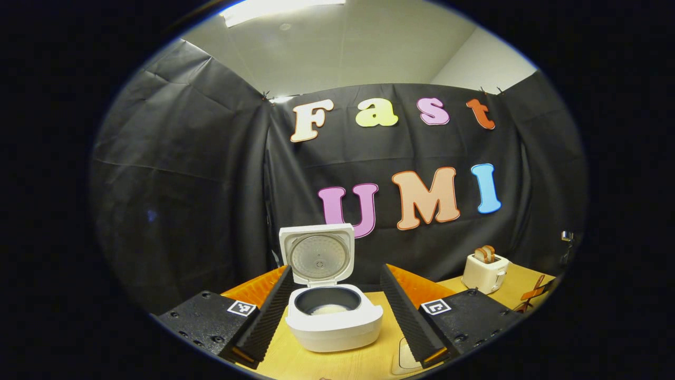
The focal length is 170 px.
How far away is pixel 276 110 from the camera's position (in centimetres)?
101.0

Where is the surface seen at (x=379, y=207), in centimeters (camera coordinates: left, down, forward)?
(-21.1, 8.4, 80.2)

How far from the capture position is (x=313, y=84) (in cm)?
116.8

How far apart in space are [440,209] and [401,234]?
24.6 centimetres

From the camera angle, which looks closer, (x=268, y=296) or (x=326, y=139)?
(x=268, y=296)

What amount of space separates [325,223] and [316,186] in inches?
8.98

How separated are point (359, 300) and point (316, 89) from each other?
1501 millimetres

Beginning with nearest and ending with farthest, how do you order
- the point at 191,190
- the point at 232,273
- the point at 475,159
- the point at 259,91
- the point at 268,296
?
the point at 268,296 < the point at 191,190 < the point at 232,273 < the point at 475,159 < the point at 259,91

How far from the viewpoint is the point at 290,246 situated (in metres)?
0.474

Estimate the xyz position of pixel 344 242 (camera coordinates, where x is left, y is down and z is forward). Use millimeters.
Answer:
(-25, 177, 504)

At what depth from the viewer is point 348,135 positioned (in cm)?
87.6

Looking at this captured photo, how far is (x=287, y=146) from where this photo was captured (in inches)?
37.20

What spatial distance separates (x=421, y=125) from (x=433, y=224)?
60.4 cm

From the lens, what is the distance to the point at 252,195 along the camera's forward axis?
77.4cm

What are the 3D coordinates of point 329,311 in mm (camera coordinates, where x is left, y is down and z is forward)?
(23, 447, 426)

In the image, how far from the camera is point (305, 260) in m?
0.488

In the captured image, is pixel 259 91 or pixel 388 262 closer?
pixel 388 262

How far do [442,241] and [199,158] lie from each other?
1.143 metres

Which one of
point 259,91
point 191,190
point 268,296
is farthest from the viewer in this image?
point 259,91

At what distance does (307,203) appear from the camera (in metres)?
0.908

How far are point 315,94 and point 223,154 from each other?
778mm

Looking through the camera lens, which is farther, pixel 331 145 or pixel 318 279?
pixel 331 145

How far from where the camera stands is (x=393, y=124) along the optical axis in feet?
2.698
